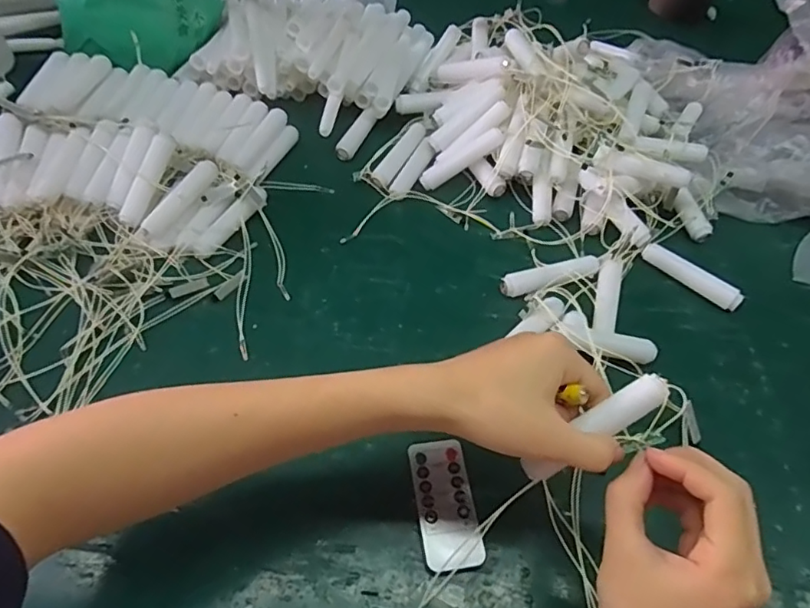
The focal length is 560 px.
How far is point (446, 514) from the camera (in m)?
0.37
